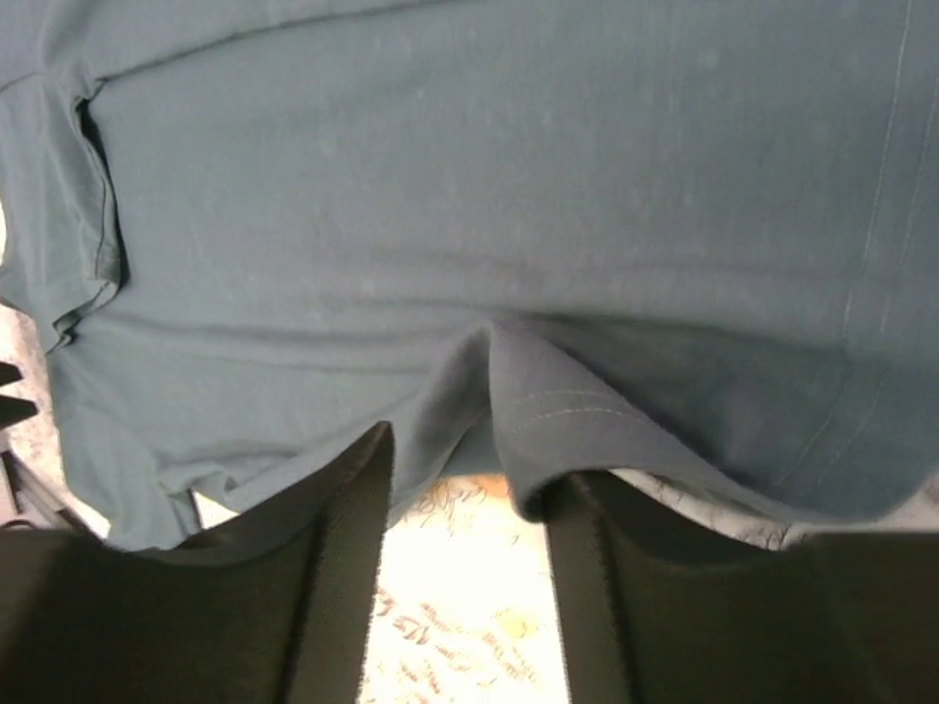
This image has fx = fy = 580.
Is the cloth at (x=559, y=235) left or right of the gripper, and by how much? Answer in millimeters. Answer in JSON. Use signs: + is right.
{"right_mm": 27}

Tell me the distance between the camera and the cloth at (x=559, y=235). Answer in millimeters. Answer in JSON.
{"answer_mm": 163}

